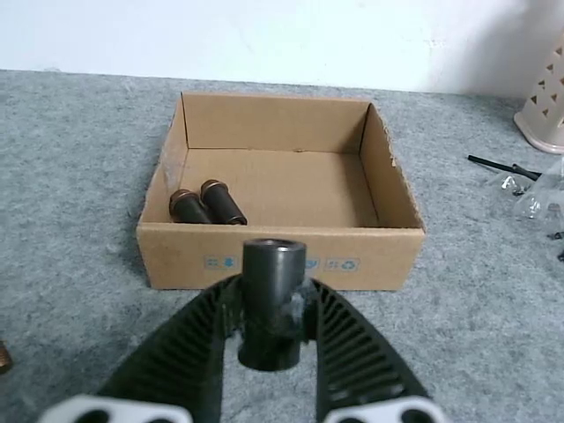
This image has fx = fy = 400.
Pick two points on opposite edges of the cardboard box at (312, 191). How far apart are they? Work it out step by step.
Actual span ≈ 15.3 cm
Edge pixels: (148, 190), (409, 192)
Apparent span = √((409 - 148)² + (192 - 190)²) = 261 px
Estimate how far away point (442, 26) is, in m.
0.410
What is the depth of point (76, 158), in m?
0.314
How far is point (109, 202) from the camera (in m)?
0.282
